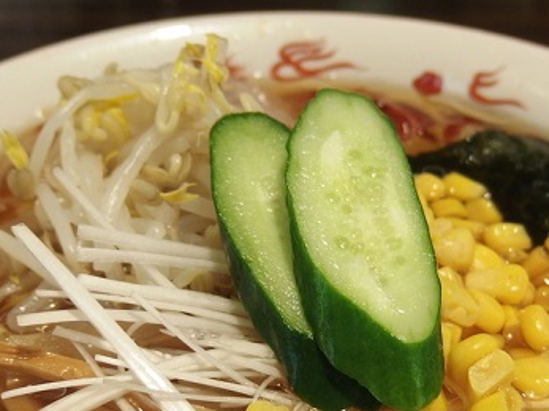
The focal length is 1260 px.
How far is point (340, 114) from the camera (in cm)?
23.5
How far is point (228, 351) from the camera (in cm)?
23.6
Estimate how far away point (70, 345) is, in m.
0.241
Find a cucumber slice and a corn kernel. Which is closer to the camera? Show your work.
Cucumber slice: pixel (364, 250), depth: about 22.0 cm
Corn kernel: pixel (543, 373), depth: about 24.4 cm
Depths: 22.0 < 24.4
Closer: cucumber slice
